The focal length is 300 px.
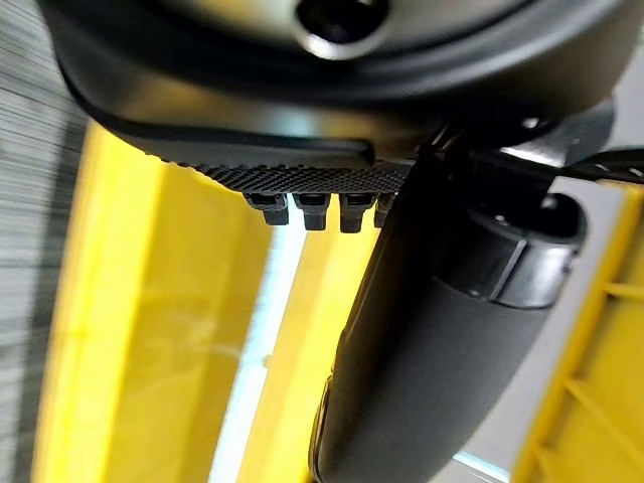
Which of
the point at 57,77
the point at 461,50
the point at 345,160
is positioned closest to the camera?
the point at 461,50

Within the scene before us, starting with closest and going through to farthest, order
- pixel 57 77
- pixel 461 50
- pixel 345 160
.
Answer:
pixel 461 50
pixel 345 160
pixel 57 77

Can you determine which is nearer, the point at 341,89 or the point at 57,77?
the point at 341,89

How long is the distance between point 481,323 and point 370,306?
2.2 centimetres

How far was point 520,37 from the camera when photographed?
4.0 centimetres

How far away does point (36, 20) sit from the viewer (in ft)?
1.478

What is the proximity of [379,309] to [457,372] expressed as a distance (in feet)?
0.066

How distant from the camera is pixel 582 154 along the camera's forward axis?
57mm

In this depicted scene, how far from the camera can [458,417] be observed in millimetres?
67

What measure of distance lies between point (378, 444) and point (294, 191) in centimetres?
7.8

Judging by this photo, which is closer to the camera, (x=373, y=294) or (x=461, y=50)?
(x=461, y=50)

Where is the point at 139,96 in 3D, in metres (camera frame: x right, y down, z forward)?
(-0.033, -0.026, 0.050)

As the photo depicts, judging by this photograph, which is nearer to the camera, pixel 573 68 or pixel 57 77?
pixel 573 68

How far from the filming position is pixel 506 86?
0.149ft

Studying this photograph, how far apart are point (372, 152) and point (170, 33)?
37 mm

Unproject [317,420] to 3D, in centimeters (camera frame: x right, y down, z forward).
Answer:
(-0.6, 5.0, 9.1)

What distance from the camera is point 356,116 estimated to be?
0.168ft

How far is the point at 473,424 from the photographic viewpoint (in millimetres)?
70

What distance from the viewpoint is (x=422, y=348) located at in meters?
0.061

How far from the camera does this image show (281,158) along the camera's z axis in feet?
0.212

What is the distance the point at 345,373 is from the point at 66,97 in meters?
0.714

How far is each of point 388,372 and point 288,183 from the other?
62mm

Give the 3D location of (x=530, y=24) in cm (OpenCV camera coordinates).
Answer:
(2.5, -3.0, 3.9)
